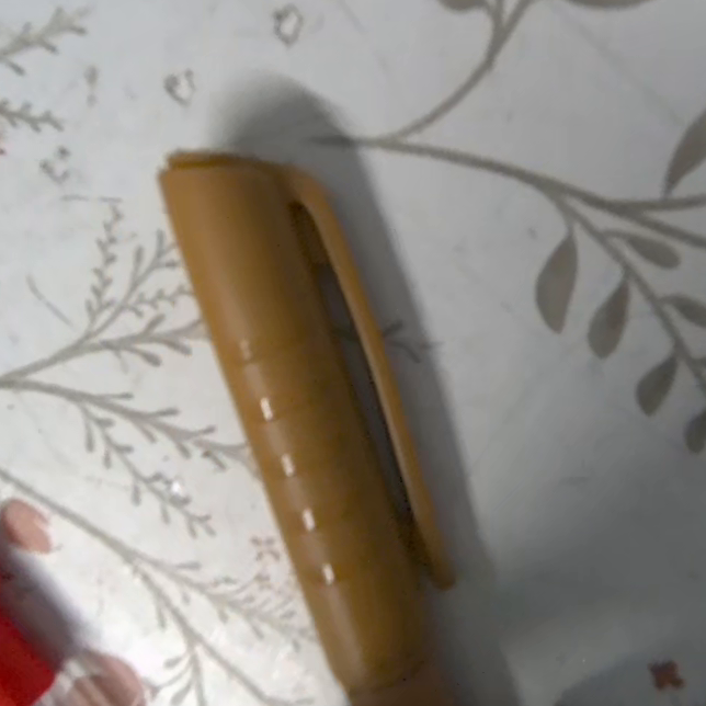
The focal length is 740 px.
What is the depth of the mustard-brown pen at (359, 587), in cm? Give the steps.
Actual size ≈ 1.8 cm
Endpoints: (306, 607), (448, 556)
Size in the image = √((448 - 306)² + (607 - 556)²) = 151 px
Depth = focal length · actual size / size in the image = 740 · 1.8 / 151 = 8.8 cm
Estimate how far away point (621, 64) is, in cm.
8.0
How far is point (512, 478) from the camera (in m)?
0.09
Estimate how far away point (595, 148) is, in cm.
8.1
